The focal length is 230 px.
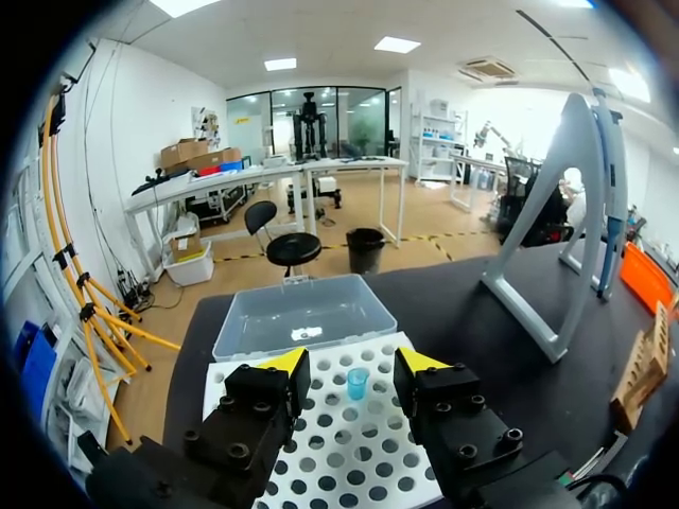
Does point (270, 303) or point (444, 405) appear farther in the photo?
point (270, 303)

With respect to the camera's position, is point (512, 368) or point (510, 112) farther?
point (510, 112)

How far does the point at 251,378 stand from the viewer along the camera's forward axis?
0.247ft

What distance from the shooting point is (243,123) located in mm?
4190

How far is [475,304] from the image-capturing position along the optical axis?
247 millimetres

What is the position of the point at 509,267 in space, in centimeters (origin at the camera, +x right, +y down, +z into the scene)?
(26.9, 0.3, 31.4)

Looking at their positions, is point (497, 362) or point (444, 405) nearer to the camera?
point (444, 405)

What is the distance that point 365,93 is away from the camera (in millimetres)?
4355

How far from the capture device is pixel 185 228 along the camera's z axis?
189.1 cm

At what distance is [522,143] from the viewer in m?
2.049

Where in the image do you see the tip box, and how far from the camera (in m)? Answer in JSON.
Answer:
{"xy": [340, 457], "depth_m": 0.076}

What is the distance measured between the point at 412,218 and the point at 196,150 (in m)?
3.010

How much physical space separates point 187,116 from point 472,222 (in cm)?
448.1

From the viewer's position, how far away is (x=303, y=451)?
75mm

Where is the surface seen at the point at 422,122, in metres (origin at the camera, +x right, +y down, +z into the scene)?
(1.373, -2.733, 3.509)

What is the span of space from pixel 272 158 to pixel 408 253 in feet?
4.353

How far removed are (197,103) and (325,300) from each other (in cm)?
445.4

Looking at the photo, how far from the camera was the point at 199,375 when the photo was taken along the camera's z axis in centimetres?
16.4
